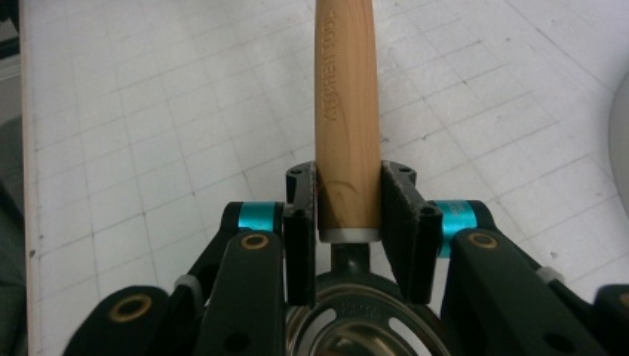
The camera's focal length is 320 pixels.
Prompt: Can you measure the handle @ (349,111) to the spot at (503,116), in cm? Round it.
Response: 10 cm.

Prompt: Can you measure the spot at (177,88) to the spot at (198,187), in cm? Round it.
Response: 6 cm.

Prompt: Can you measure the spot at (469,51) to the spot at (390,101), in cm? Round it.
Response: 5 cm.

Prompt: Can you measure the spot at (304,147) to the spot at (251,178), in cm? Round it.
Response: 3 cm.

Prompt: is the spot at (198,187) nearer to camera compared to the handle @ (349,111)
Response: No.

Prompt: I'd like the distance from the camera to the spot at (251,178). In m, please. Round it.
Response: 0.15 m.

